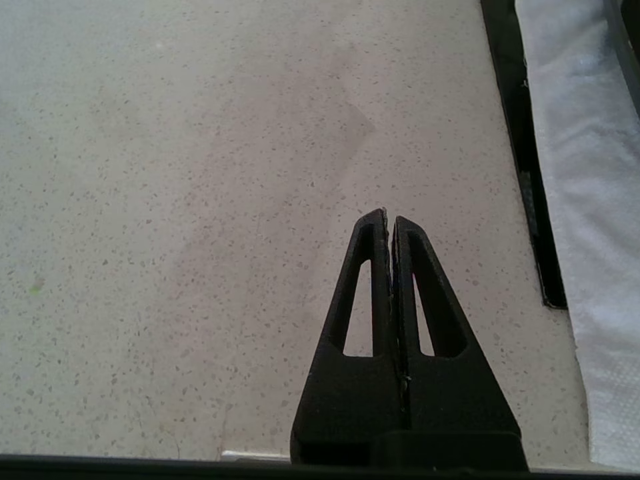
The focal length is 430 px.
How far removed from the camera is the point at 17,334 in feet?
0.983

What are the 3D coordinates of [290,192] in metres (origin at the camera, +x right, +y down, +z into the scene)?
(-0.024, -0.038, 0.352)

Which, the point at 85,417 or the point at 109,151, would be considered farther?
the point at 109,151

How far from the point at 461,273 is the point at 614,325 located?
0.104 metres

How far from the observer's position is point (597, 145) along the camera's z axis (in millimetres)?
347

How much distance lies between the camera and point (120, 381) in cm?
27.9

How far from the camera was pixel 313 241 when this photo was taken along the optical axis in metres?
0.327

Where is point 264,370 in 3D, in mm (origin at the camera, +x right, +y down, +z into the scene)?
(-36, 84, 278)

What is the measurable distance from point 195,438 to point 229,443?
0.021 m

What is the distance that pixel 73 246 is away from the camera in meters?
0.332

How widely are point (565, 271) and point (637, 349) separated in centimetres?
6.6

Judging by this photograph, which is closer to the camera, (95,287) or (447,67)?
(95,287)

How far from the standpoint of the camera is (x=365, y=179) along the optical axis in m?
0.357

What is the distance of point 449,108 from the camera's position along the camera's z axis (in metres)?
0.398

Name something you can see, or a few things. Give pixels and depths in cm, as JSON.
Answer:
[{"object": "speckled counter", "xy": [115, 201], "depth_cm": 35.3}]

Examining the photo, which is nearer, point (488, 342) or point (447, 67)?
point (488, 342)

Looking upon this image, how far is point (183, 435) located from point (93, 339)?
0.093 metres

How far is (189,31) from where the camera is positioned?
18.59 inches
